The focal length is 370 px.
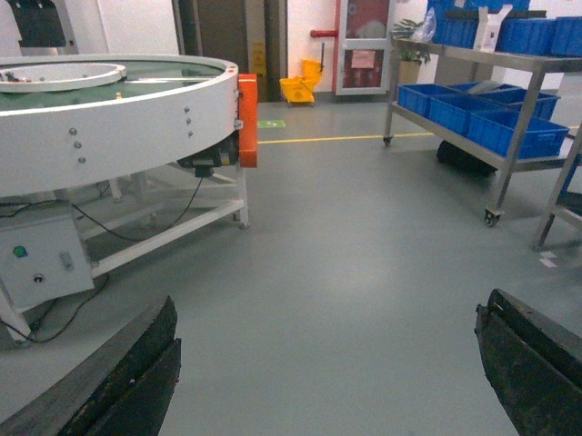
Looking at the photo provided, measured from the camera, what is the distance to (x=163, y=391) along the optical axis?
0.302ft

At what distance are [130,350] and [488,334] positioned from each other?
9.8 centimetres

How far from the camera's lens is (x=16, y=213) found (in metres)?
1.228

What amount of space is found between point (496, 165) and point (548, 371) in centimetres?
226.3

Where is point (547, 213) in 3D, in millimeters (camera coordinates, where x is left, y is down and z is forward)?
(-1245, -65, 1834)

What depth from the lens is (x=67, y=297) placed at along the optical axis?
5.228ft

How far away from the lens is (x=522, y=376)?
0.272ft

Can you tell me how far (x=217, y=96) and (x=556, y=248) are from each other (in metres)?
1.880

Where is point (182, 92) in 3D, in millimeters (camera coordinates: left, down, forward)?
(415, -479, 1298)

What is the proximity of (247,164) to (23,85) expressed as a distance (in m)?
0.935

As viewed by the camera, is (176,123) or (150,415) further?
(176,123)

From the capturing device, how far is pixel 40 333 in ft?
4.640

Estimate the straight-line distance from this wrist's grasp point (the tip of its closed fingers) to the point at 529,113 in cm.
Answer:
213.1

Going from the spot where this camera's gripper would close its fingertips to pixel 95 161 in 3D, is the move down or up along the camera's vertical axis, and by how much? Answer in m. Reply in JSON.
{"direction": "up", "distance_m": 0.229}

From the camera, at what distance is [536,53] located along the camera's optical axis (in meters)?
2.055

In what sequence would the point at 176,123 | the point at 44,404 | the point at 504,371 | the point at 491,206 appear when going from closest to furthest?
the point at 44,404, the point at 504,371, the point at 176,123, the point at 491,206

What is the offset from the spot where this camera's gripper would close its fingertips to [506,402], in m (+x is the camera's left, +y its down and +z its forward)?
(-0.050, 0.028, 0.004)

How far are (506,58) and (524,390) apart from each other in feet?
7.534

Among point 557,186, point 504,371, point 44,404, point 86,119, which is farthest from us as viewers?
point 557,186

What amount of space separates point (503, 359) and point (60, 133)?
1.266 metres

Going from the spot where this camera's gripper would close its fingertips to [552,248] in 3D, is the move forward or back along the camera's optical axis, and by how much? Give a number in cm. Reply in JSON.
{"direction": "forward", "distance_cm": 185.5}

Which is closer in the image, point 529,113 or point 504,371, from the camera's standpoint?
point 504,371

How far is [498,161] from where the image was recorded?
2.030 metres

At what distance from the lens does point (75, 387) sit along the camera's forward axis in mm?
71

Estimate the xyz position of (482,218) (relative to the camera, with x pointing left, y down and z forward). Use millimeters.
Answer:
(-1107, -51, 2220)

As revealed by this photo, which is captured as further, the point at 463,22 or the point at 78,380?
the point at 463,22

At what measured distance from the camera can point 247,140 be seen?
68.03 inches
